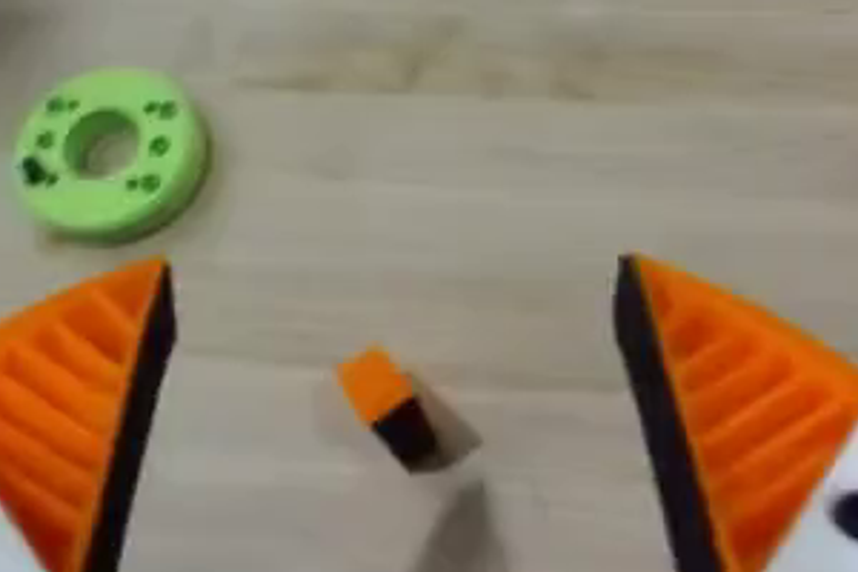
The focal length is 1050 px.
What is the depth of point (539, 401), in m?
0.42
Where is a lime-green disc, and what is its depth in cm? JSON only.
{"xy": [110, 164], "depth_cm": 50.1}
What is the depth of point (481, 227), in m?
0.46
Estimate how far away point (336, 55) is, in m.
0.51
